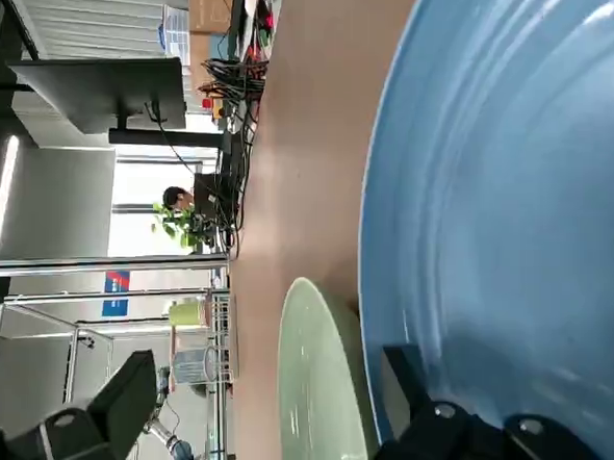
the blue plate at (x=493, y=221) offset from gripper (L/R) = 7cm right
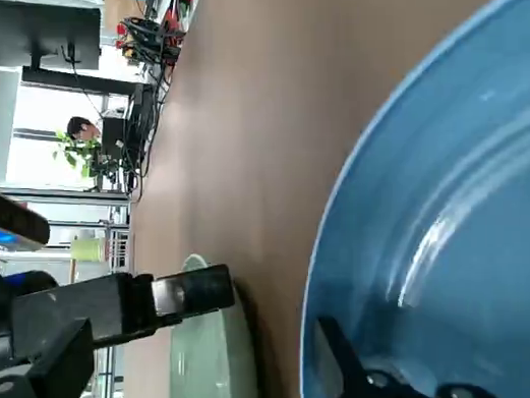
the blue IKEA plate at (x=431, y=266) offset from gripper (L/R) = 7cm right
